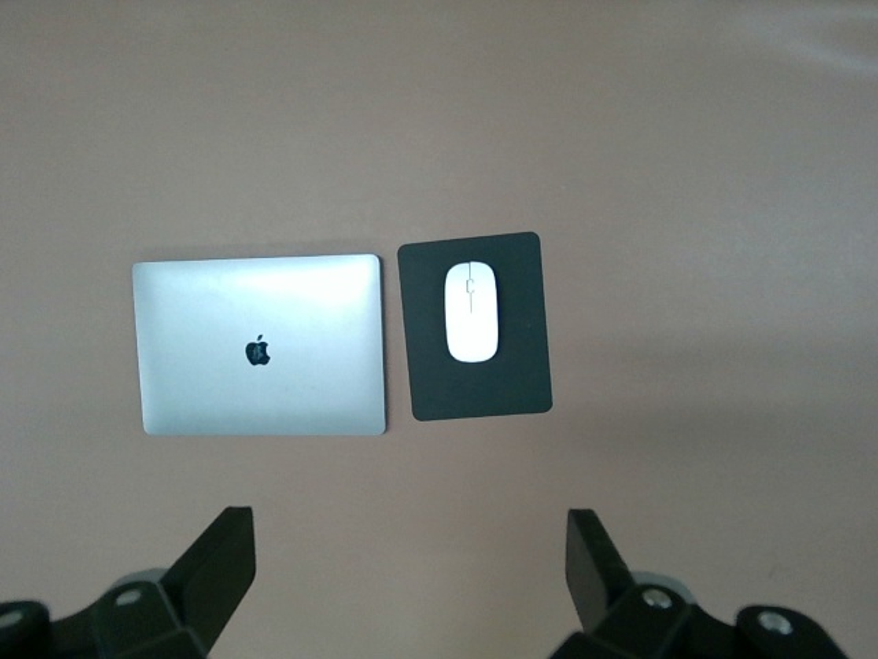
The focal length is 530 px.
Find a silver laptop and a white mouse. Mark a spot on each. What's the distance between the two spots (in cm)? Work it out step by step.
Silver laptop: pixel (257, 346), depth ≈ 63.2 cm
White mouse: pixel (471, 284), depth ≈ 59.8 cm
Offset in the image plane ≈ 26.2 cm
Depth offset = 63.2 − 59.8 = 3.4 cm
Straight-line distance = √(offset in the image plane² + depth offset²) = √(26.2² + 3.4²) = 26.4 cm
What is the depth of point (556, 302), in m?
0.608
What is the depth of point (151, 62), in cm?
62.4
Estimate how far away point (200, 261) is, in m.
0.631
